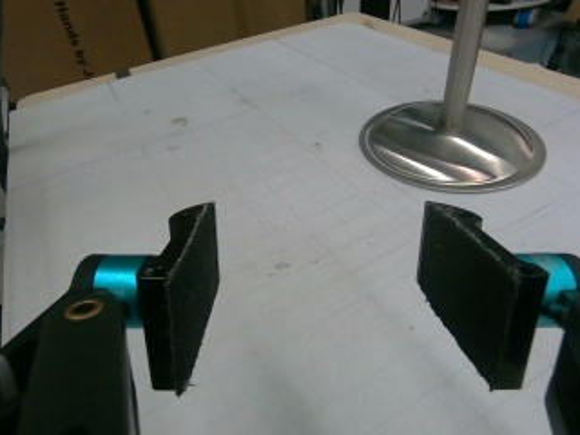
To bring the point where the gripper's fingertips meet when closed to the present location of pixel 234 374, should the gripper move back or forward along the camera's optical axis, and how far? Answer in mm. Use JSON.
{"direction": "forward", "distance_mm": 83}

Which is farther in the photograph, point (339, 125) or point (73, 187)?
point (339, 125)

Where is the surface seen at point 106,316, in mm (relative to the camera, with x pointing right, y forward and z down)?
(-31, 65, 16)

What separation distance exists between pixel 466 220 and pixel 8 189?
0.388 meters

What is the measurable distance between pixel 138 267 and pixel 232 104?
1.269 ft

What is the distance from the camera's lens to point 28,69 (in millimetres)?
1486

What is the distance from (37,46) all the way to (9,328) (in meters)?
1.635

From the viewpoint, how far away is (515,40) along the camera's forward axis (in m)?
2.319

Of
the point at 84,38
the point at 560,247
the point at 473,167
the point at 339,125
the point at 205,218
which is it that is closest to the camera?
the point at 205,218

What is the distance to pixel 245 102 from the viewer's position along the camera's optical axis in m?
0.440

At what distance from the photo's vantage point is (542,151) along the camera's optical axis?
315 millimetres

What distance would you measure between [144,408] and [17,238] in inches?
7.37

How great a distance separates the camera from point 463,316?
0.279 feet

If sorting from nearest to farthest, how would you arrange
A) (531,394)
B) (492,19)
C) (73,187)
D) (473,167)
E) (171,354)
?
(171,354), (531,394), (473,167), (73,187), (492,19)

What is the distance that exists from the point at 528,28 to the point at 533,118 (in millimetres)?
2689

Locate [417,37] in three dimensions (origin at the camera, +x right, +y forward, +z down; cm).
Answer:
(19.1, 59.3, -27.0)

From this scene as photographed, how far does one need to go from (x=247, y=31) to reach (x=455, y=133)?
5.815 ft

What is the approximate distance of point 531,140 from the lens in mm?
324

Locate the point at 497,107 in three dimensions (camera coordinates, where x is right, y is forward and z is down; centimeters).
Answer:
(19.9, 38.2, -10.5)

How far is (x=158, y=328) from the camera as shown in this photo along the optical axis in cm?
7.1

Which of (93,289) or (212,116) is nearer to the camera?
(93,289)

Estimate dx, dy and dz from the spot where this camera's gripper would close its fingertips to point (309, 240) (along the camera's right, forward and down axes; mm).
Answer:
(7, 152, 9)

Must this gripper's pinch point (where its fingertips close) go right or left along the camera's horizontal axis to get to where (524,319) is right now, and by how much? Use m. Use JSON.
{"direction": "right", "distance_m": 0.036}

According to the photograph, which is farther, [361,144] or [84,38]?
[84,38]

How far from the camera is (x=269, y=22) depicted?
1889 millimetres

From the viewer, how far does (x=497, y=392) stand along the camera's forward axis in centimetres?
18.0

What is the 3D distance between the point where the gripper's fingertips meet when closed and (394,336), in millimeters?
118
